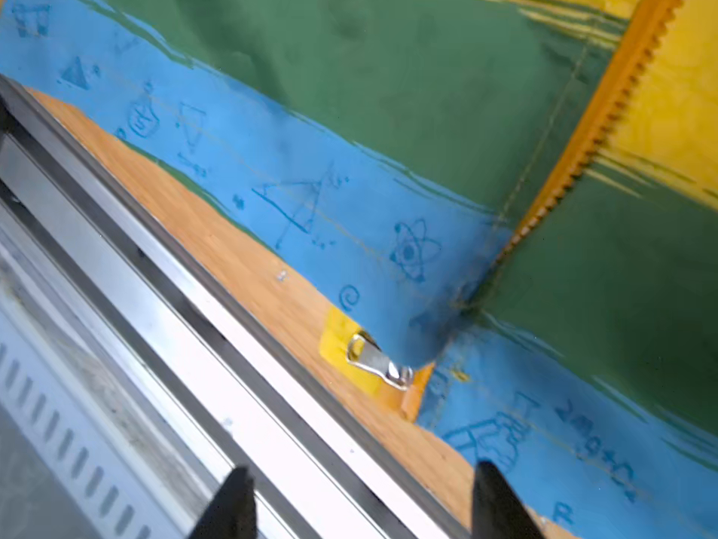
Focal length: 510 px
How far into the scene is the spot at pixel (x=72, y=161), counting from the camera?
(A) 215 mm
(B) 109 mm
A
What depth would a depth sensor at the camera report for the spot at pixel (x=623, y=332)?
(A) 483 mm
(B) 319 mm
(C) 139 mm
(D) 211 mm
C
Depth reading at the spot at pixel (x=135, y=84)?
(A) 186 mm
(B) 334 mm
A
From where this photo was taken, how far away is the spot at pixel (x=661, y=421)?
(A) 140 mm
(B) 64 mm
A
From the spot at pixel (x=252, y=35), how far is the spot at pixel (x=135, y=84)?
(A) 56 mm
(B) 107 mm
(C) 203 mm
A
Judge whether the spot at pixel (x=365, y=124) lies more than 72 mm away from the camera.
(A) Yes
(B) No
A
